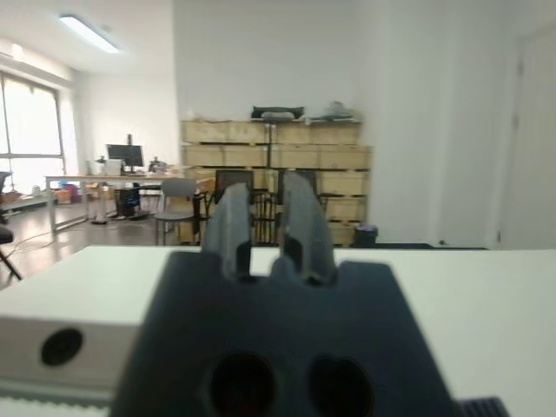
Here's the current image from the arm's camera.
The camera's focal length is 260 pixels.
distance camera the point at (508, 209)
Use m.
Around 2.16 metres.
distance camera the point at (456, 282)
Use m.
Around 0.48 metres.
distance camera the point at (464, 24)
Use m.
Around 2.17 metres.
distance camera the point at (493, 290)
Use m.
Around 0.45 metres.
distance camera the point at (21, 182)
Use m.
Around 3.61 metres.
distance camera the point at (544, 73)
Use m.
Around 1.82 metres.
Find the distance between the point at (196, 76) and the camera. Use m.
Approximately 2.66 metres.
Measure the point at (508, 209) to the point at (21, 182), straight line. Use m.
Close to 5.76 metres.
